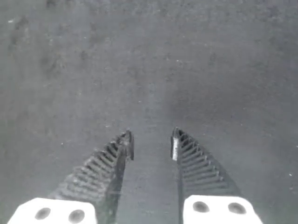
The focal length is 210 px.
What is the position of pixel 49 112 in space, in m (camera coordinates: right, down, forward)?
(-0.078, 0.000, 0.158)

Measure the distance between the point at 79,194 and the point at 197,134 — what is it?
0.098 meters

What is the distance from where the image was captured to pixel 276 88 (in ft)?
0.495

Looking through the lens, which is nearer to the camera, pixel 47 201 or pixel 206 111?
pixel 47 201

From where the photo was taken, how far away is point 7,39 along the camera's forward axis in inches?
5.85

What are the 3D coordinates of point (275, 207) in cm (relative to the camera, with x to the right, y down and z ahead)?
(9.8, 7.6, 16.9)

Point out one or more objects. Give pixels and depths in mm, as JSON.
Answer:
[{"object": "black worktop", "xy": [149, 55], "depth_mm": 148}]

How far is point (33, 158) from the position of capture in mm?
165

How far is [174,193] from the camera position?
0.168 metres

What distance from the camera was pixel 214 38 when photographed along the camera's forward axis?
0.146 metres

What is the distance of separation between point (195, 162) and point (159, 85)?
0.228 ft

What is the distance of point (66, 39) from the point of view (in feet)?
0.485

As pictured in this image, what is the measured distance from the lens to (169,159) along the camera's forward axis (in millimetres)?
162

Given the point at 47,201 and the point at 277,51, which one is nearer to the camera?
the point at 47,201

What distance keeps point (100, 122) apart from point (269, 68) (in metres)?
0.128

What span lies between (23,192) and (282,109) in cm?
21.2

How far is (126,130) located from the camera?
15.9cm
